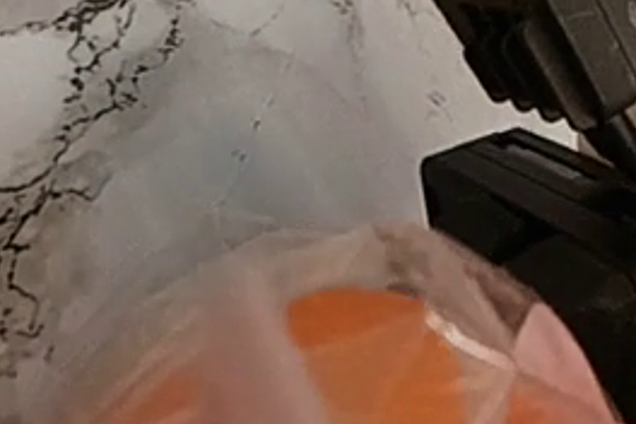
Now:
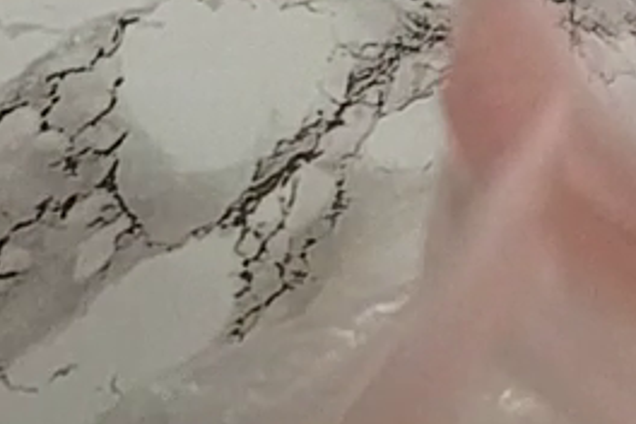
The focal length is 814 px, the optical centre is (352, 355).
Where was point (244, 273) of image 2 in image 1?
[75, 80]
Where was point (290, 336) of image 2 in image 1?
[117, 157]
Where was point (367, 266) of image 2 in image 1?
[195, 109]
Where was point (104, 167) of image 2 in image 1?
out of view
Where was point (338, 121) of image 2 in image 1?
out of view
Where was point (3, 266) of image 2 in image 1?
out of view
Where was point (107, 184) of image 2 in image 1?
out of view
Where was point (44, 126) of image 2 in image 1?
out of view
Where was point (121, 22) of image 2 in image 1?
out of view
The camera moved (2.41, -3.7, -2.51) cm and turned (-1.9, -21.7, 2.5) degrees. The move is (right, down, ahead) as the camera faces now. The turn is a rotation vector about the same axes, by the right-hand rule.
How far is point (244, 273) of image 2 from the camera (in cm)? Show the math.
Same point in image 1: (75, 80)
Lens distortion: too large to triangulate
Depth by eye: about 17.2 cm
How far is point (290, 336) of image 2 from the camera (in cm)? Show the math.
Same point in image 1: (117, 157)
Lens distortion: too large to triangulate
Depth by eye: about 17.5 cm
